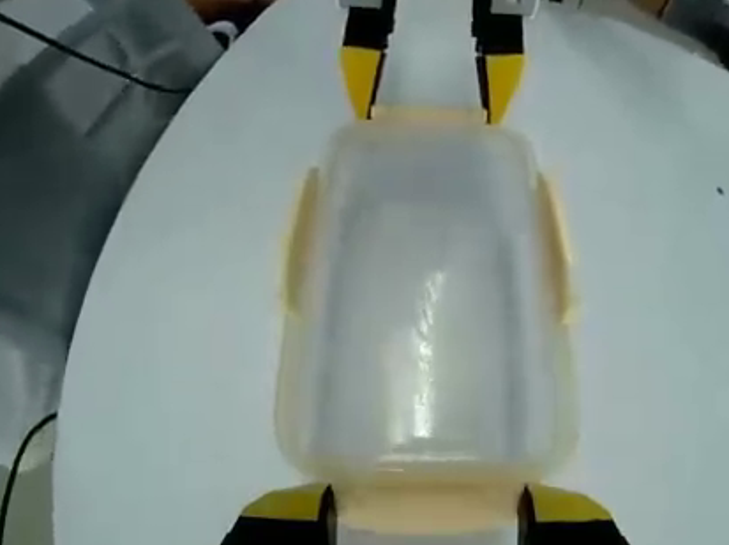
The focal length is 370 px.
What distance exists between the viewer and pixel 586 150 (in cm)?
27.5

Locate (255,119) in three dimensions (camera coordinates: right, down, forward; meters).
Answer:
(-0.105, -0.146, 0.322)

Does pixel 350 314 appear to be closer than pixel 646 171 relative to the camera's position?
Yes

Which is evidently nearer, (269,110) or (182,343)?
(182,343)

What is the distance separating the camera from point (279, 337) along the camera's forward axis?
211 mm

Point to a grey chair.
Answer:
[34,212]

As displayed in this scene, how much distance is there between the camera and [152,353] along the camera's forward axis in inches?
8.44

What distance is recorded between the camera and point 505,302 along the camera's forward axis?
180mm

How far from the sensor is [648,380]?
6.88 inches

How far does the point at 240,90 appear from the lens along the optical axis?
0.355 m

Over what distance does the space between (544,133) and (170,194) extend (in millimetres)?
324

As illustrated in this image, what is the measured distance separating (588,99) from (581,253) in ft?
0.721

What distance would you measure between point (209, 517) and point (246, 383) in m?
0.082

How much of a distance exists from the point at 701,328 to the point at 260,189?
34.4 cm

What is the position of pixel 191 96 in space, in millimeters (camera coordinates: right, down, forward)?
(-206, -210, 369)

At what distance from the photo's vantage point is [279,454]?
0.178 metres

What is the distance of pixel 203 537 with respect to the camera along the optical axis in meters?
0.156

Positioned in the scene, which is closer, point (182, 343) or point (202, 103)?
point (182, 343)
